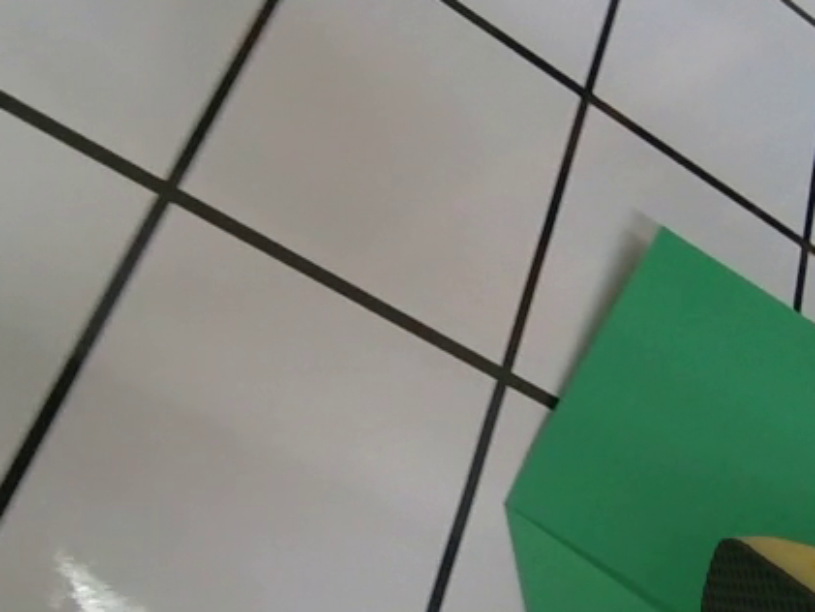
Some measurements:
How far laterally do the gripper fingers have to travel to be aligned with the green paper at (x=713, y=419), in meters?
I'd say 0.114 meters right.

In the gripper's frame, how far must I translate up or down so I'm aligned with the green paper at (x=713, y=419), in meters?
Go 0.063 meters down.

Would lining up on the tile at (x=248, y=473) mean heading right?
No

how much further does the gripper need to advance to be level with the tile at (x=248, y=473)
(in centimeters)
Roughly 6.7 centimeters.

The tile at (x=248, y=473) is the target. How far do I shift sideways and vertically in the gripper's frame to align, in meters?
Shift 0.019 meters left and 0.041 meters down.

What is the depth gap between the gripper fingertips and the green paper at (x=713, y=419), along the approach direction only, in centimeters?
Still 11.9 centimeters.

